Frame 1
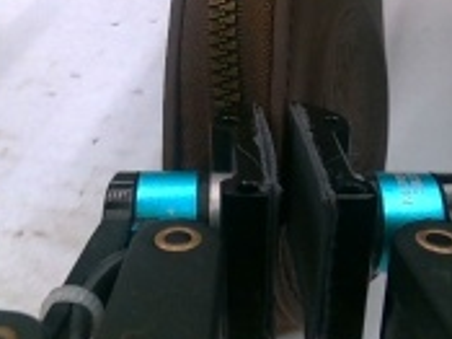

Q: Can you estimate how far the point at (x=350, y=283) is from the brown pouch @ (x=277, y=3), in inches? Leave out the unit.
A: 1.9
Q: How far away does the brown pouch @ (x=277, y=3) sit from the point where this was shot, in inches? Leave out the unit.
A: 3.9
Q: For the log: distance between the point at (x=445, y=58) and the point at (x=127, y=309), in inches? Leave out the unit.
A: 8.8
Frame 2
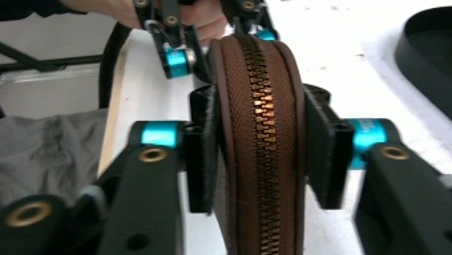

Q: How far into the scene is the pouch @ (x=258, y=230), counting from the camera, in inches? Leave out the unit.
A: 4.1
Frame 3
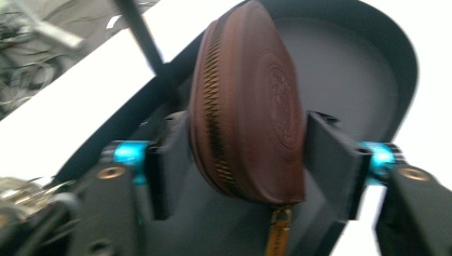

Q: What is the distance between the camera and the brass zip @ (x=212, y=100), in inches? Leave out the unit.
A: 3.4
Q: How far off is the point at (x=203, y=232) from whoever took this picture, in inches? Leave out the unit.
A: 5.8
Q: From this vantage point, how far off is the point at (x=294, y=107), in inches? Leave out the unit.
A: 4.8
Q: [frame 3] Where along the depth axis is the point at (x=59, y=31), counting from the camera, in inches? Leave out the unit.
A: 48.4
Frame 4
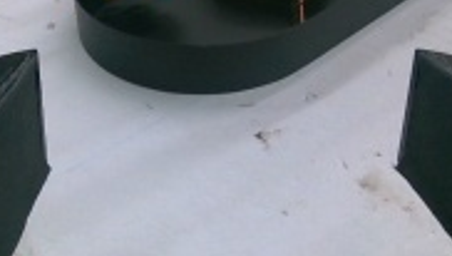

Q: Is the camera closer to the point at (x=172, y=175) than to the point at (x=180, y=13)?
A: yes
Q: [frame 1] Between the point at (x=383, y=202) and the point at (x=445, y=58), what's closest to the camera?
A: point at (x=383, y=202)
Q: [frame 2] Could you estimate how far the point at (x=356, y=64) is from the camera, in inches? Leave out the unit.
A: 11.8
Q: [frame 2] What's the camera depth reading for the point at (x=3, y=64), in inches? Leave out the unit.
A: 51.7
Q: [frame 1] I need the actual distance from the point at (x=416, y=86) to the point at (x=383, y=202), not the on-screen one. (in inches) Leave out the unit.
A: 6.5
